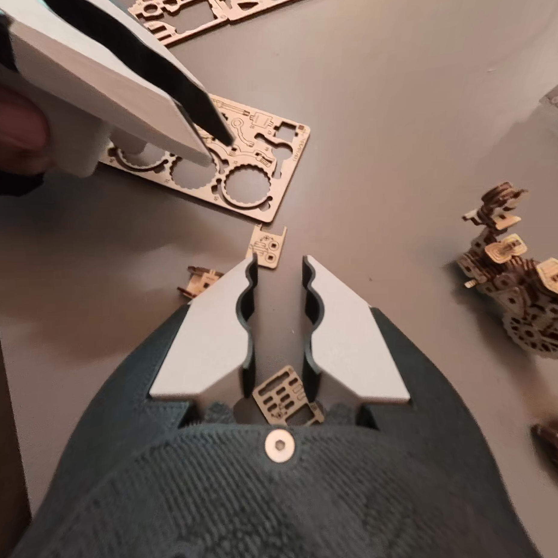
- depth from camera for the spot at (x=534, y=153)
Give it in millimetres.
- The camera is 195 mm from the spot at (x=534, y=153).
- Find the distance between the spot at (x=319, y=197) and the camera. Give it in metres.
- I'd estimate 0.180 m.
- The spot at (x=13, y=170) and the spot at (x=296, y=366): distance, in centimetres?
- About 19.4 cm, straight-line.
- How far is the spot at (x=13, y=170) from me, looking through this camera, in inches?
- Approximately 5.3 in.
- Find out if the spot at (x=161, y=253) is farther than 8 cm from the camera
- Yep.
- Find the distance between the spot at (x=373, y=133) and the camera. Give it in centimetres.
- Roughly 19.6 cm from the viewpoint.
